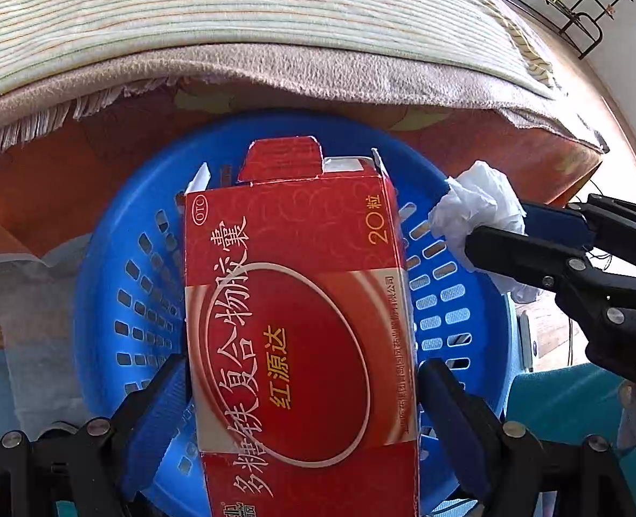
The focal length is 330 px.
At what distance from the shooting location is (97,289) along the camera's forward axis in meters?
0.13

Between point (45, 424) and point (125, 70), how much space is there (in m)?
0.41

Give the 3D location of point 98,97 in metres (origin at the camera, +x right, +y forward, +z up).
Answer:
(-0.086, 0.100, 0.065)

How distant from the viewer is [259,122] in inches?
6.84

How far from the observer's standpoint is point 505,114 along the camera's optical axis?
18.3 cm

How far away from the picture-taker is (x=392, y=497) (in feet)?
0.28

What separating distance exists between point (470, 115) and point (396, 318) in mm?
167

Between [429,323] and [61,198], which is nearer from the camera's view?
[61,198]

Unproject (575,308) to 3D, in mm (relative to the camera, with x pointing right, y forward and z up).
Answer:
(87, 86, -16)

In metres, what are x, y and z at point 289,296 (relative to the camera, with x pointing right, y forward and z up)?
(-0.009, 0.104, -0.012)

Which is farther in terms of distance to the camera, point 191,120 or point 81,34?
point 191,120

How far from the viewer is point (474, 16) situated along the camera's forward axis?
0.22m

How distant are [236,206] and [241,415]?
70 millimetres

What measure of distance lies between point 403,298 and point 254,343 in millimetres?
50

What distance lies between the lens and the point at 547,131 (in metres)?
0.21

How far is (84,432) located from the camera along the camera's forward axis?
6.0 cm

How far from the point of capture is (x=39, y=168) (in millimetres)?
132

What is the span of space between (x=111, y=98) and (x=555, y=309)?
78.4 centimetres

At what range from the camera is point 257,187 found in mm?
111

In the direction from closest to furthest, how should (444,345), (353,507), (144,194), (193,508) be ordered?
(353,507)
(193,508)
(144,194)
(444,345)

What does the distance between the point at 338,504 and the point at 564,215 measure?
0.15m

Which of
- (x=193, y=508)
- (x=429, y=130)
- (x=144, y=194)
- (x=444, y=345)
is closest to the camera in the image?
(x=193, y=508)

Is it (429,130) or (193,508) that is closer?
(193,508)
